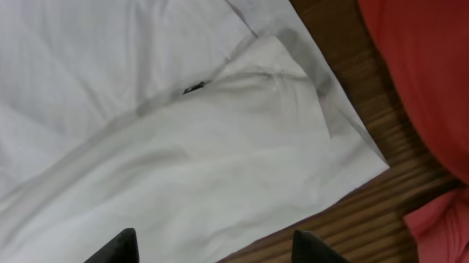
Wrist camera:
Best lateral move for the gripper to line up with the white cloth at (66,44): left.
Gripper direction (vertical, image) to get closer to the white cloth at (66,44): up.
